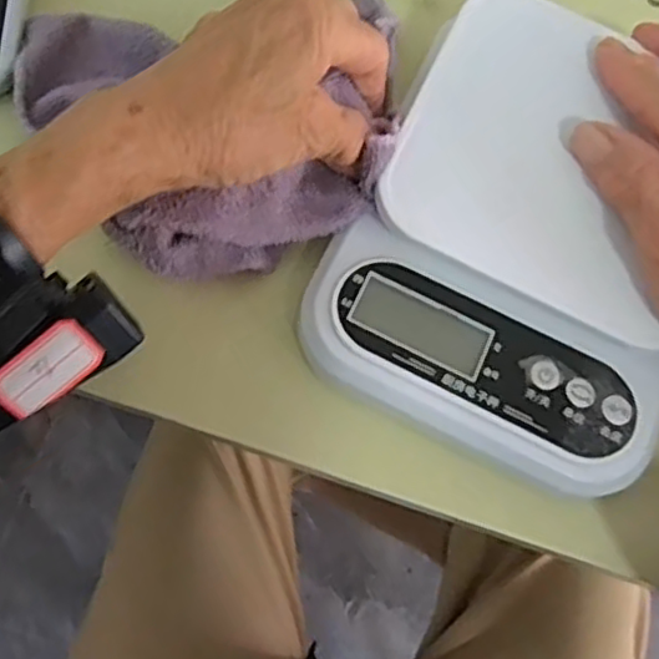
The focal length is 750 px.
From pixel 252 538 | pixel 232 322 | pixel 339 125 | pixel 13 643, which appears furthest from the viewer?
pixel 13 643

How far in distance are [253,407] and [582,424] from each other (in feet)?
0.411

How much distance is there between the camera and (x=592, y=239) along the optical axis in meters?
0.314

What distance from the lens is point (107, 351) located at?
26.0 centimetres

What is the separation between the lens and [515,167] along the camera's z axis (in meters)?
0.320

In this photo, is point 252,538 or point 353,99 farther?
point 252,538

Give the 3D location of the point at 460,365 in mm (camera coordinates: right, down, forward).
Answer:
(49, 14, 299)

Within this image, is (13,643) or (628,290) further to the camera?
(13,643)

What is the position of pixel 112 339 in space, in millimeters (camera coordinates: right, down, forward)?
(-78, 4, 261)

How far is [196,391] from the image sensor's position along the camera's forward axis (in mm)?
302

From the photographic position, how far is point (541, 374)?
30.3cm

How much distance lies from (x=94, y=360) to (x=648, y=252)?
208 millimetres

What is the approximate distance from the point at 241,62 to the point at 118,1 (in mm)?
156

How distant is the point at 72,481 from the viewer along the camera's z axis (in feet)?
3.228

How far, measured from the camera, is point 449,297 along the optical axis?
30.8 centimetres

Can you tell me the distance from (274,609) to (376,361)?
30.9 centimetres

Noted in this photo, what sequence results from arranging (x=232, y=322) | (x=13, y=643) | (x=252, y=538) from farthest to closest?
(x=13, y=643) > (x=252, y=538) > (x=232, y=322)

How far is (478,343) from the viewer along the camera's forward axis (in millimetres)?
303

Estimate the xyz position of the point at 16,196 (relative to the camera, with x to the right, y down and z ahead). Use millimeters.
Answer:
(-94, -40, 211)

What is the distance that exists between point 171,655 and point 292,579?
0.116 meters

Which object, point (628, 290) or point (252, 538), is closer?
point (628, 290)

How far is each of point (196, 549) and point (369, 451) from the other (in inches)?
10.21

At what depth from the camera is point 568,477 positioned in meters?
0.297
